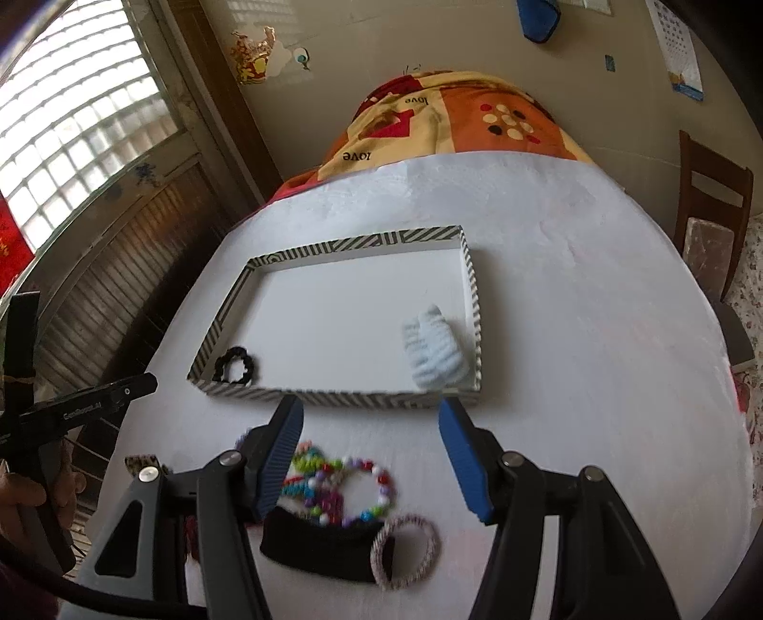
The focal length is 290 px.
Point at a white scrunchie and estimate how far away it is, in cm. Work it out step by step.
Position in the image: (437, 350)
Opposite edges: (408, 362), (455, 338)
Span in the image = sqrt((455 - 408)**2 + (362 - 338)**2) = 53 px
Physical span ~ 4.5 cm
Depth = focal length * physical span / span in the image = 290 * 4.5 / 53 = 24.6 cm
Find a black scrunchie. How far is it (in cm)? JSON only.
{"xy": [236, 364], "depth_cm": 34.3}
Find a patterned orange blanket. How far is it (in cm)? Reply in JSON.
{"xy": [453, 114], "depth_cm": 47.3}
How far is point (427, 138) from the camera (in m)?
0.437
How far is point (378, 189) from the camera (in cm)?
44.0
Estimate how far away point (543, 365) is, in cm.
23.7
